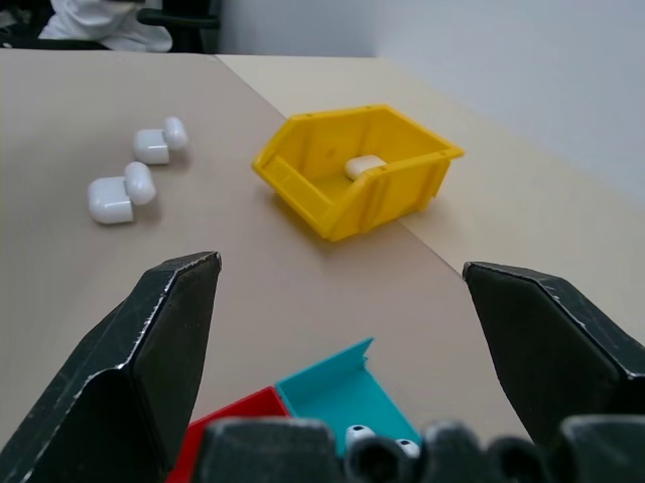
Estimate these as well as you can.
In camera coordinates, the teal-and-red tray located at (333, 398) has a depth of 235 millimeters.
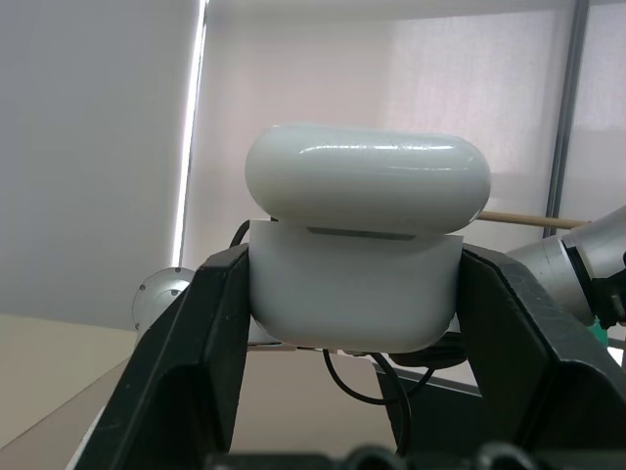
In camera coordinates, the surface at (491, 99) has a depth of 950 millimeters.
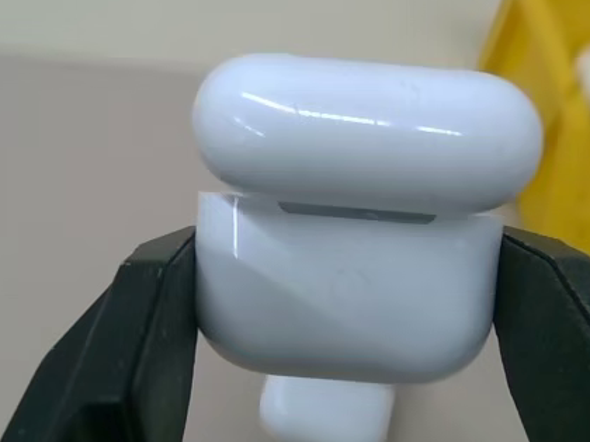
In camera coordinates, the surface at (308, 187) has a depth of 79 millimeters.
